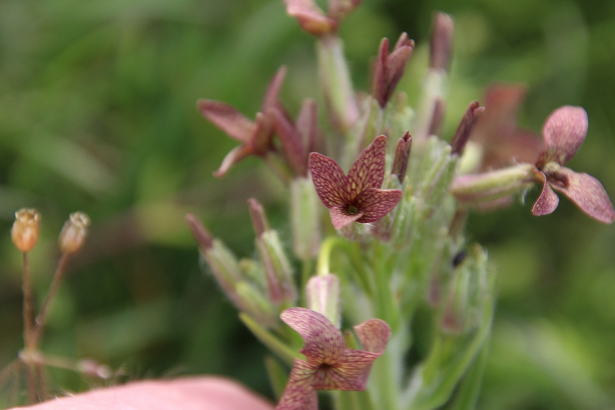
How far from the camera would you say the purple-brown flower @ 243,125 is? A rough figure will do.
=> 143 millimeters
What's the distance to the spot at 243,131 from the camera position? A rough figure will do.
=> 143 millimeters
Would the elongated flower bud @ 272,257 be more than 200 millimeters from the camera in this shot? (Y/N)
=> N
